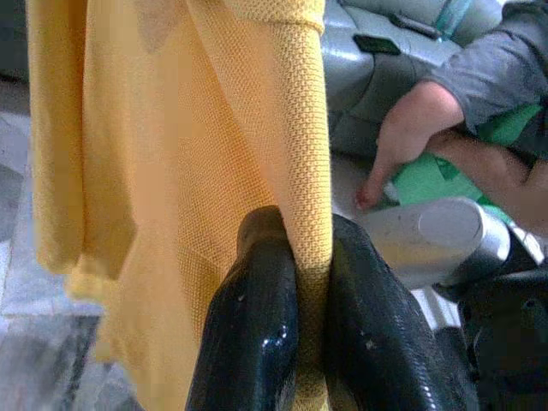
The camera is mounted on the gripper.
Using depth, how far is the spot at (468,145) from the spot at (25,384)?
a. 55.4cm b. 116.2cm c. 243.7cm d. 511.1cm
b.
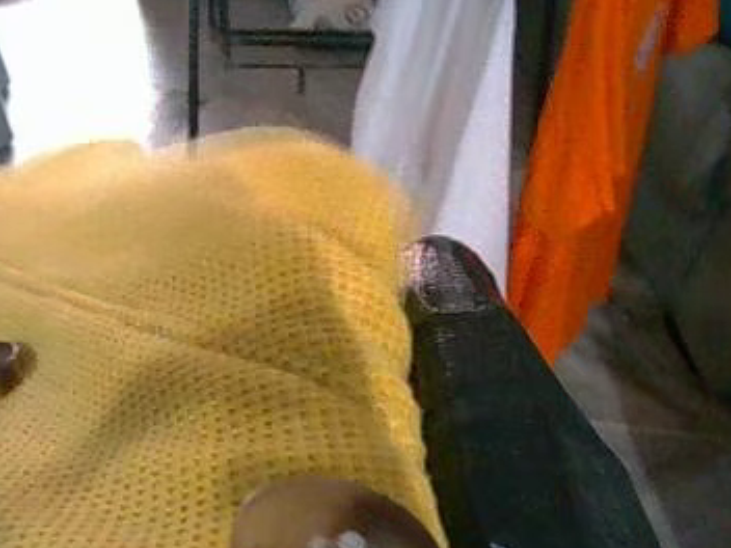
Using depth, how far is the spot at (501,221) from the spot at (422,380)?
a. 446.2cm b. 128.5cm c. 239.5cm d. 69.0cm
d.
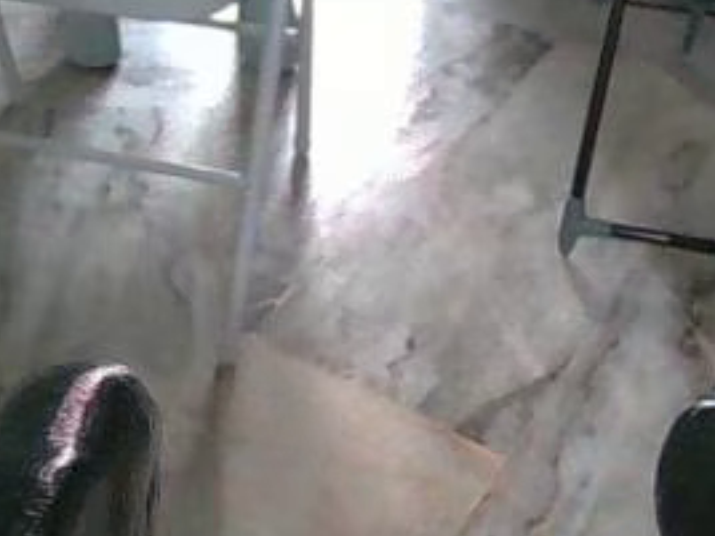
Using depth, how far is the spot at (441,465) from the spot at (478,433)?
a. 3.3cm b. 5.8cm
b.
